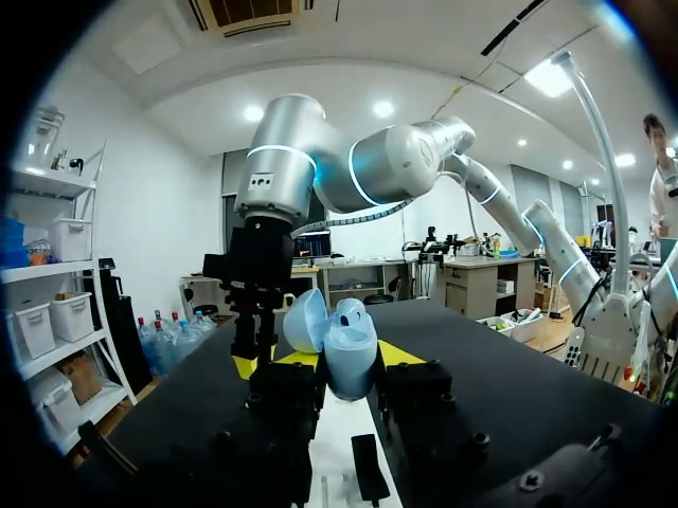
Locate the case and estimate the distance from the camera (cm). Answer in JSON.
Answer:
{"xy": [341, 345], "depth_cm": 9.7}

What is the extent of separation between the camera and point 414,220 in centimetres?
300.4

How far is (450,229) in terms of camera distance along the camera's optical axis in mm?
3015

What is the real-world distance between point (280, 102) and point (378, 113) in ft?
8.00

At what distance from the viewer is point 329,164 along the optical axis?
27.0cm

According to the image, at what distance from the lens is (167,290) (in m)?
1.82

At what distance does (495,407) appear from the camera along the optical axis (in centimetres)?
18.6

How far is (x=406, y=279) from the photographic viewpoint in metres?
2.77

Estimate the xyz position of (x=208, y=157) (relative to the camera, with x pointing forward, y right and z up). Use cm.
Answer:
(265.0, -215.7, 154.9)

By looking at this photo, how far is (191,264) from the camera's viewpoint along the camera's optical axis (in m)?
2.35

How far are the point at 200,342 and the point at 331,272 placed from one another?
6.018ft

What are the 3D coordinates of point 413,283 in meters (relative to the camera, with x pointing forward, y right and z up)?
(2.643, 0.784, -0.301)

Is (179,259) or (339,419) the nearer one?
(339,419)

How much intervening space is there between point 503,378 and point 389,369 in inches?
11.79

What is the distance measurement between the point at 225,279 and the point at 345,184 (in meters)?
0.19

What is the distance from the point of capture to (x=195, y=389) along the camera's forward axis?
245 mm

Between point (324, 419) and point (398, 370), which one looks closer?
point (398, 370)

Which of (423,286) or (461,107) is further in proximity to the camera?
(423,286)
